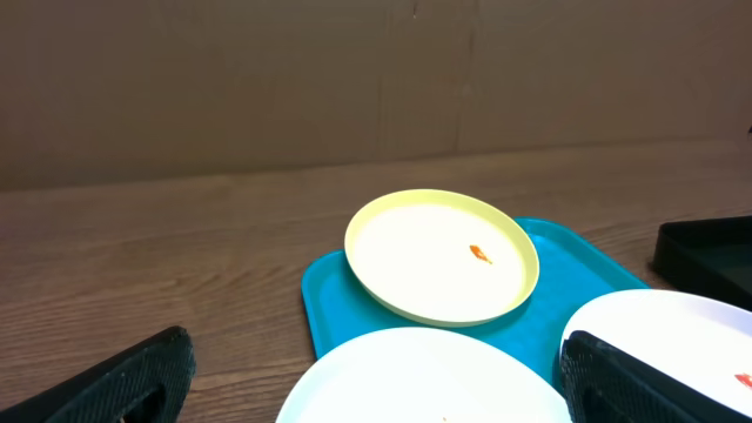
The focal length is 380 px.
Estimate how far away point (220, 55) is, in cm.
51.0
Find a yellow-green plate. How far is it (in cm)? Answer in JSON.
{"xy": [442, 257], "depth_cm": 38.6}
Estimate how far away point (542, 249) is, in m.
0.418
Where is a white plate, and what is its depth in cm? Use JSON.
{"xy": [416, 375], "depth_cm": 26.0}
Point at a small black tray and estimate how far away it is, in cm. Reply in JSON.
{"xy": [711, 248], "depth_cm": 41.9}
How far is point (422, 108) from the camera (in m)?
0.616
